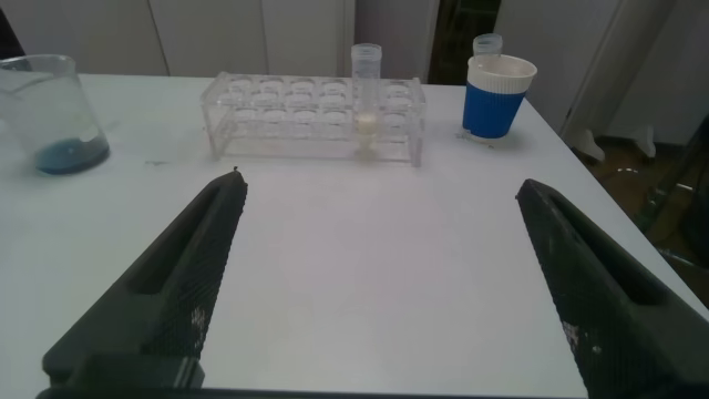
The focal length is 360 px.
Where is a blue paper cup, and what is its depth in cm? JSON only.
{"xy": [501, 73], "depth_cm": 43.1}
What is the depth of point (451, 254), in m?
0.31
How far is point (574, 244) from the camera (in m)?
0.09
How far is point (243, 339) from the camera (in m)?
0.25
